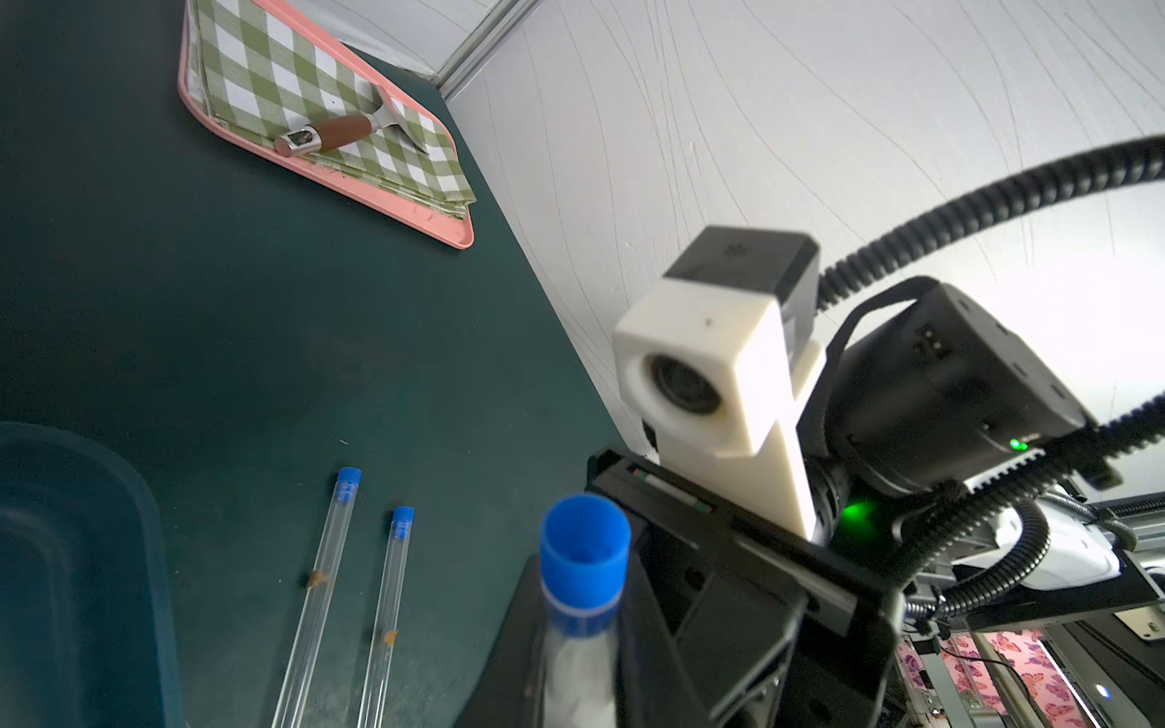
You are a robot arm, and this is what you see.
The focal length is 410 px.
width (the blue cap near (572, 587))	1.4 cm.
the blue cap near (572, 587) depth from viewpoint	6.5 cm.
